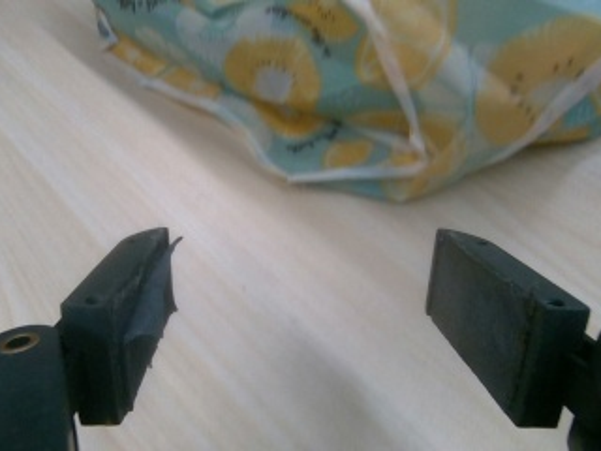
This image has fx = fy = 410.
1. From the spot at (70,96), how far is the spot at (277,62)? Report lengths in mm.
116 mm
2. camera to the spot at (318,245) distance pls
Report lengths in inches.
6.7 in
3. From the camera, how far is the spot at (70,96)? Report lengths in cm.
20.5 cm
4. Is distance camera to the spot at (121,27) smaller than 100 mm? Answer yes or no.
no
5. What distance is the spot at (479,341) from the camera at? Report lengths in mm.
84 mm
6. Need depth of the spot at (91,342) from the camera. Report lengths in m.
0.061 m
